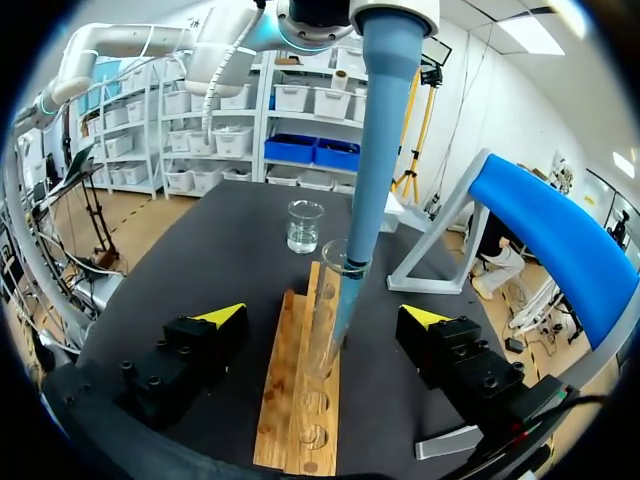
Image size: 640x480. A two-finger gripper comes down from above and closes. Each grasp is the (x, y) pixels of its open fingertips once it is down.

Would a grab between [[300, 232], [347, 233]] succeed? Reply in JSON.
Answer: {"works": false, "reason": "finger_hits_object"}

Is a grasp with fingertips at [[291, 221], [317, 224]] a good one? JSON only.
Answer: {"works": false, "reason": "too_narrow"}

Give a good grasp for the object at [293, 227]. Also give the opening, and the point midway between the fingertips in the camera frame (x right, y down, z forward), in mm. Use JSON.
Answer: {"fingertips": [[282, 220], [327, 225]], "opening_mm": 85, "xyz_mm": [-37, -20, 393]}

